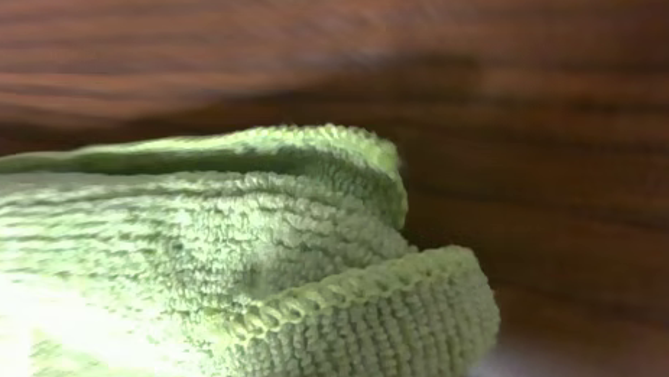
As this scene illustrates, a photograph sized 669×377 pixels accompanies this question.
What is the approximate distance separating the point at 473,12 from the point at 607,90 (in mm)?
26

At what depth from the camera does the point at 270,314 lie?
70 mm

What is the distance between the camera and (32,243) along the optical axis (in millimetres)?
110

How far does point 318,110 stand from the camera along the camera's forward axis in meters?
0.100

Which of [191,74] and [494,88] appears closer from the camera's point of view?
[494,88]

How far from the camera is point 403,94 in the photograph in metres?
0.093

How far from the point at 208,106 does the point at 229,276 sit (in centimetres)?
4.2

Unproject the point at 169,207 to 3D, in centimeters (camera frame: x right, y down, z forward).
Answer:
(-3.6, 0.4, 10.0)

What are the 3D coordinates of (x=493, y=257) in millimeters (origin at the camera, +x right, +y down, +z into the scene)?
(30, 13, 93)

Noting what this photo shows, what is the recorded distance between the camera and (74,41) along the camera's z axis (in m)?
0.122

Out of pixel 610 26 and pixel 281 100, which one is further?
pixel 281 100

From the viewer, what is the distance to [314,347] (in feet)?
0.227

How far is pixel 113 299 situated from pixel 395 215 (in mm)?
68

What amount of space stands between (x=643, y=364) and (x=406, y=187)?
5.2 centimetres

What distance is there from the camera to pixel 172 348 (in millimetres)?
110

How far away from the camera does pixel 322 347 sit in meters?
0.069

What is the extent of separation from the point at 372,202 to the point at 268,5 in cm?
4.7

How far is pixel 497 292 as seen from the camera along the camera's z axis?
3.70 inches

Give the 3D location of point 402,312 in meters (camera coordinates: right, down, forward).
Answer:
(0.010, 0.019, 0.073)

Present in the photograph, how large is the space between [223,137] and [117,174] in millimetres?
34

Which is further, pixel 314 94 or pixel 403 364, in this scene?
pixel 314 94
